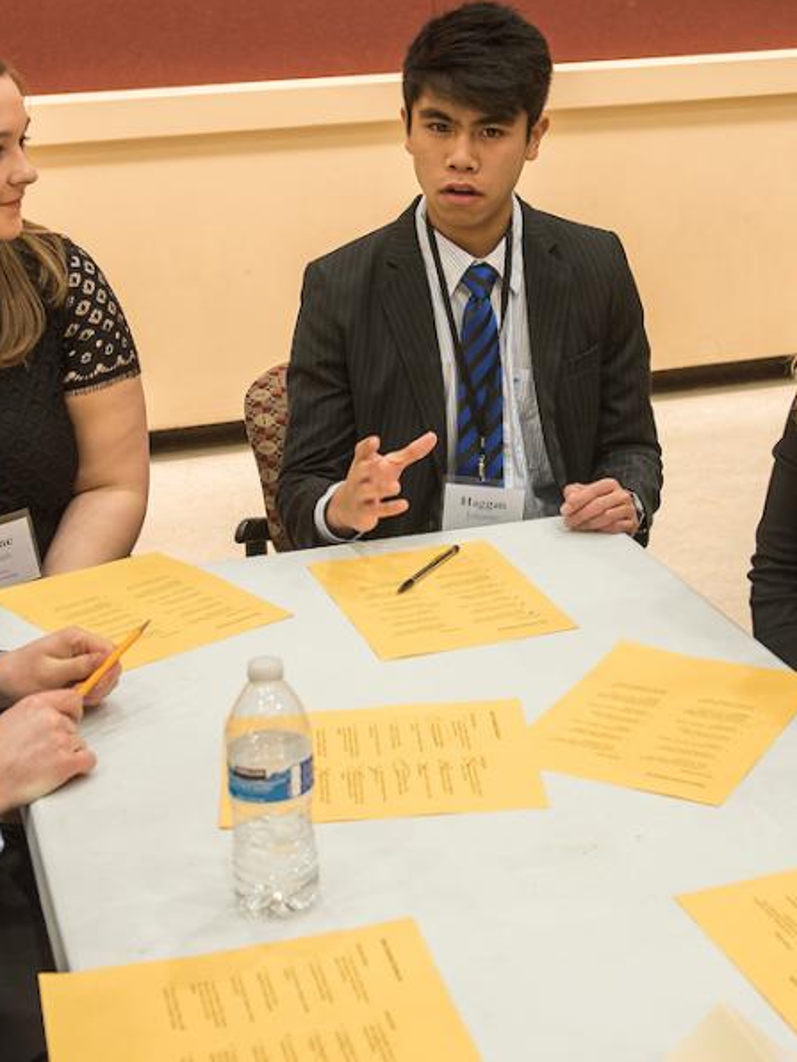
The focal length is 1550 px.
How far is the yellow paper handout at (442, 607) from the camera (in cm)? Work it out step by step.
Edges: (310, 567), (574, 627)
Actual span ~ 38.5 cm
Apparent span = sqrt((574 - 310)**2 + (627 - 567)**2) = 271 px
Depth = focal length * actual span / apparent span = 1550 * 38.5 / 271 = 220.2 cm
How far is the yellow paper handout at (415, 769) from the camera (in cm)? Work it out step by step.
Edges: (313, 767), (534, 752)
Actual span ~ 24.8 cm
Apparent span = sqrt((534 - 313)**2 + (767 - 752)**2) = 222 px
Depth = focal length * actual span / apparent span = 1550 * 24.8 / 222 = 173.2 cm
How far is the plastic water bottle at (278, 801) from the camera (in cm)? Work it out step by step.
Edges: (265, 655), (277, 917)
Actual span ~ 25.5 cm
Apparent span = sqrt((277 - 265)**2 + (917 - 655)**2) = 262 px
Depth = focal length * actual span / apparent span = 1550 * 25.5 / 262 = 150.9 cm
